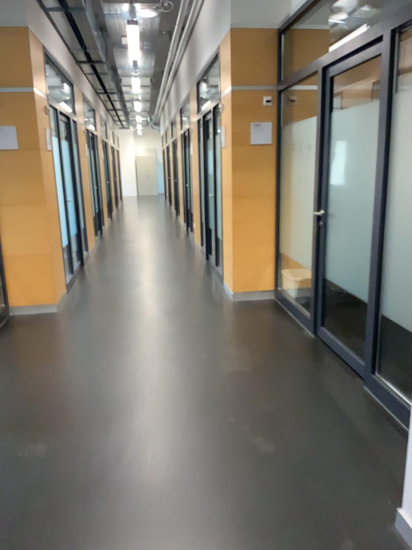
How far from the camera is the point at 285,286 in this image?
4.98 meters

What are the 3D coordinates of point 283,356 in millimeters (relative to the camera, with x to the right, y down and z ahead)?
(572, 622, 3461)

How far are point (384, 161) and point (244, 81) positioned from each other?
2305 millimetres

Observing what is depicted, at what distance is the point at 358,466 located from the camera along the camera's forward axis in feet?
7.15

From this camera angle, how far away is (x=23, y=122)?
433 centimetres

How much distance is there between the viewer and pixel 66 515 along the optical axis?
1905 millimetres

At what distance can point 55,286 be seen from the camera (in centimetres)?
465

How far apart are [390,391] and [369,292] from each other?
0.59 m

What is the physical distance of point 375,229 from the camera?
8.75 feet

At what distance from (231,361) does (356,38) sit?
226 centimetres

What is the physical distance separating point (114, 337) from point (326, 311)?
187 cm

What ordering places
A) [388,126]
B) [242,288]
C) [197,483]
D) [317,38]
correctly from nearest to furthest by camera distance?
[197,483], [388,126], [317,38], [242,288]

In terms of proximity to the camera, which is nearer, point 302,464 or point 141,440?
point 302,464

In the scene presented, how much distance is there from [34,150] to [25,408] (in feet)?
8.66

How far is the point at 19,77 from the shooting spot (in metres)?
4.30

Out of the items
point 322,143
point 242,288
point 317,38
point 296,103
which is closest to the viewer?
point 322,143

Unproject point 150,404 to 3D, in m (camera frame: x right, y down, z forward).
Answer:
(-0.34, 0.79, 2.79)

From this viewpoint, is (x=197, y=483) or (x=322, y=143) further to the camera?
(x=322, y=143)

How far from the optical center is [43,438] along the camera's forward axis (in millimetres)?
2463

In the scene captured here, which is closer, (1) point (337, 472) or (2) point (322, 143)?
(1) point (337, 472)

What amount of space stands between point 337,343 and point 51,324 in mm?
2556

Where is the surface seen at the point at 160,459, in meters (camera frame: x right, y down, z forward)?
(-0.22, 0.91, 2.26)

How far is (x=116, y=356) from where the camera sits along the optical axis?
3.50 metres
